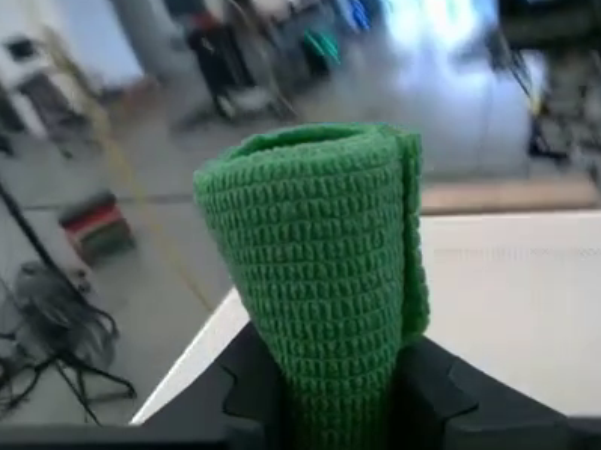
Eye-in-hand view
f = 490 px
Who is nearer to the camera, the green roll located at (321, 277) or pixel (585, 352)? The green roll located at (321, 277)
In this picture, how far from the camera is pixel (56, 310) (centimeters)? 222.5 cm
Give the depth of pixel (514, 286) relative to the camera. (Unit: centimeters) 35.4 cm
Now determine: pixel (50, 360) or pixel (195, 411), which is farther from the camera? Pixel (50, 360)
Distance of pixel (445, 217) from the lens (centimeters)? 35.8 cm
